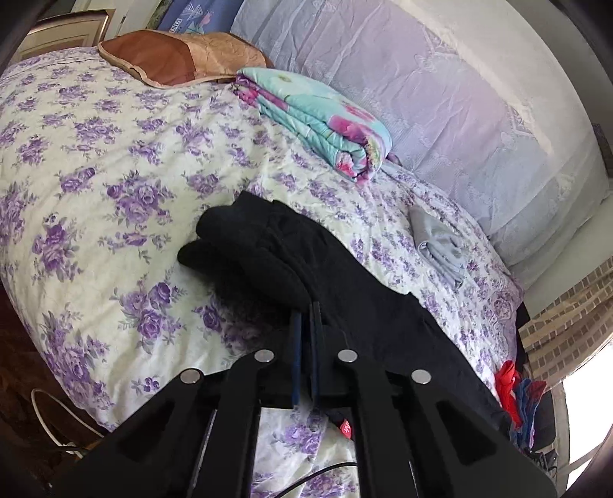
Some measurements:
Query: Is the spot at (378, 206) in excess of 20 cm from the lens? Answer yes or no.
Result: yes
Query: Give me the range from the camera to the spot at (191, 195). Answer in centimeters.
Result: 22.7 cm
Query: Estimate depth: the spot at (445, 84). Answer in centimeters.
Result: 59.1 cm
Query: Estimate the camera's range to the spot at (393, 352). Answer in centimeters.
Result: 25.1 cm
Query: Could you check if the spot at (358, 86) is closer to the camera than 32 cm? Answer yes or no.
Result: no
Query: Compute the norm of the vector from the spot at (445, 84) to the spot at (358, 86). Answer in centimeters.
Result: 34.3 cm
